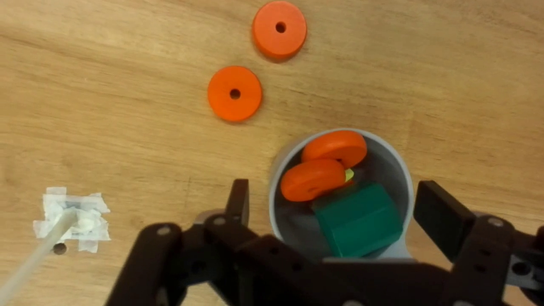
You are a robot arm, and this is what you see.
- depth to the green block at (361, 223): 17.9 cm.
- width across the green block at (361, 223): 4.4 cm.
